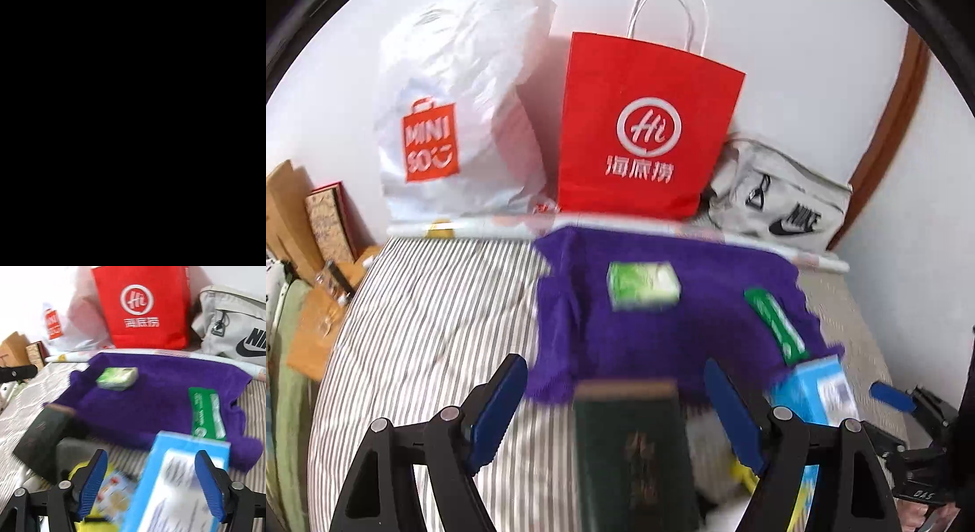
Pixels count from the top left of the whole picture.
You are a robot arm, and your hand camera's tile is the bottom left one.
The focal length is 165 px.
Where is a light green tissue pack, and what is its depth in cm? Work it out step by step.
Pixel: (118, 378)
Endpoints: (96, 379), (137, 378)
Apparent size = √((137 - 96)² + (379 - 378)²) = 41 px
Physical size ≈ 8.7 cm
Depth = focal length · physical size / apparent size = 165 · 8.7 / 41 = 35.0 cm
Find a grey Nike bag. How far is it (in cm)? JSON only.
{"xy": [260, 335], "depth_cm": 27.2}
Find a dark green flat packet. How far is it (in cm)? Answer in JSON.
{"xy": [205, 413], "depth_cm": 26.8}
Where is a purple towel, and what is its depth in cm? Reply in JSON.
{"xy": [153, 394], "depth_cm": 31.9}
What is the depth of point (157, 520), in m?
0.127
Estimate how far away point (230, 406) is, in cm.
23.7
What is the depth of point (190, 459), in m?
0.166
